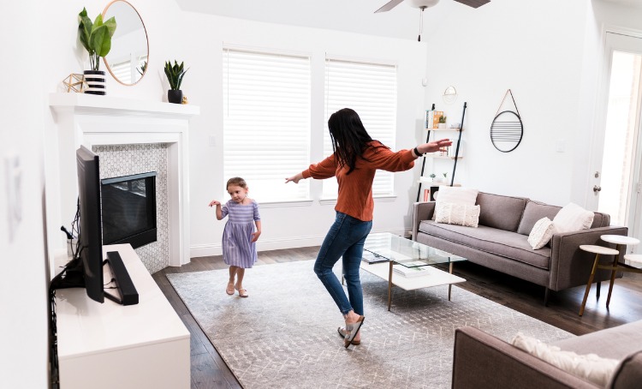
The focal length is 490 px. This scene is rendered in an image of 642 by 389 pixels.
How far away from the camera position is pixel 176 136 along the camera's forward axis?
4.53 m

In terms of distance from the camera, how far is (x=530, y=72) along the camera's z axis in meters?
4.94

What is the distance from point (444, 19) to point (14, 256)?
19.6ft

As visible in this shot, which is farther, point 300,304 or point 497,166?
point 497,166

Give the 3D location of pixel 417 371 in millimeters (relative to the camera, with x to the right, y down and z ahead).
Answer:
(540, 991, 2721)

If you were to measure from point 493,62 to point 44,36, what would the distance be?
171 inches

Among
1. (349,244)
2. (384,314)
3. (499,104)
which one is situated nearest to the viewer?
(349,244)

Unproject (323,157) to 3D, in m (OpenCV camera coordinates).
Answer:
(0.03, -0.44, 5.78)

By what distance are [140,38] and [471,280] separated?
3.63m

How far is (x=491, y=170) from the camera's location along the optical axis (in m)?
5.46

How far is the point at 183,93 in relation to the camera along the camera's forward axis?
483 cm

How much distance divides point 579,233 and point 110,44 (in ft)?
12.5

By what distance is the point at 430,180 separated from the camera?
6.06 m

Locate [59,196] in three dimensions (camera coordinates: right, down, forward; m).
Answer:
(-1.71, 0.01, 3.18)

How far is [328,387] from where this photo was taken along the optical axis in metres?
2.54

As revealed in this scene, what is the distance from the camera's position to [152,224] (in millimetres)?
4438

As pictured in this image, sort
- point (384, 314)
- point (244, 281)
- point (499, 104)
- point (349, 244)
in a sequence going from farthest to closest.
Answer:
point (499, 104)
point (244, 281)
point (384, 314)
point (349, 244)

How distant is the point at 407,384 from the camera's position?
2.58 meters

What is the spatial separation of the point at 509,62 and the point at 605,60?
0.89 meters

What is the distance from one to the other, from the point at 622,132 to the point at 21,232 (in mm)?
5535

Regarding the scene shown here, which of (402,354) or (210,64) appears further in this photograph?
(210,64)

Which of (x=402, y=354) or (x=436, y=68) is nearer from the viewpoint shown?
(x=402, y=354)

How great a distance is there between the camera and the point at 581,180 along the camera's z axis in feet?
15.5
